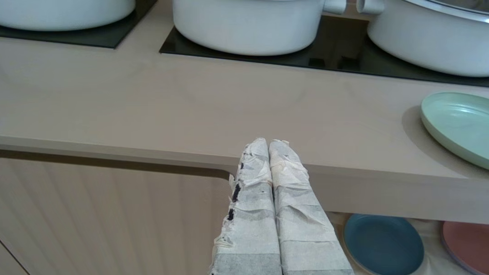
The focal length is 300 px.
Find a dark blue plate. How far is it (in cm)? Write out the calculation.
Location: (383, 246)
Edges: (344, 243), (424, 250)
Size in pixels = √((424 − 344)² + (250 − 243)²) = 80 px
Actual size ≈ 19.4 cm
Depth = focal length × actual size ÷ size in pixels = 300 × 19.4 ÷ 80 = 72.8 cm
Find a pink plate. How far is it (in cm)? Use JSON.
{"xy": [488, 251], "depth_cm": 74.4}
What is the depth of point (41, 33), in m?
0.564
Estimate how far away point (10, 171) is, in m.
0.388
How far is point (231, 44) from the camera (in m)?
0.551
